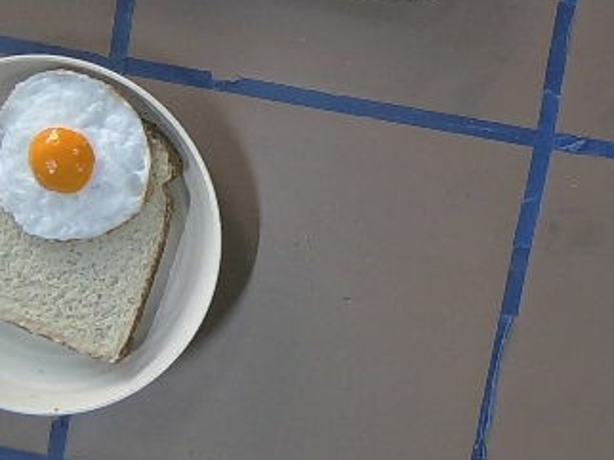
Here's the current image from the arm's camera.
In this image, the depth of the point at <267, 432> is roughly 20.8 inches.
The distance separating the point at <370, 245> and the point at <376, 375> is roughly 3.0 inches.
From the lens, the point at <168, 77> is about 19.9 inches away.
